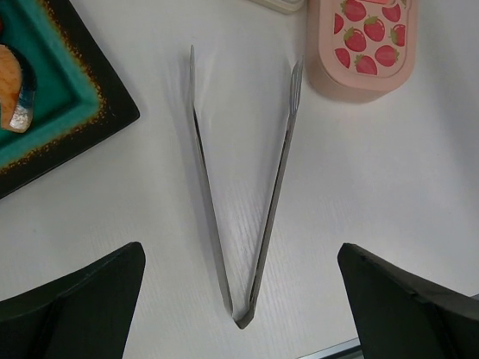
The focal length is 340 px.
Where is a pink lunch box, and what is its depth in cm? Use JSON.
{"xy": [361, 45], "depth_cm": 32.0}
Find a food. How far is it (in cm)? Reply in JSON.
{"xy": [9, 75], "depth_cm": 29.3}
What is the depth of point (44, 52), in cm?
30.6
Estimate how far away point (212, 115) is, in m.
0.34
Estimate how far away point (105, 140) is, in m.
0.33
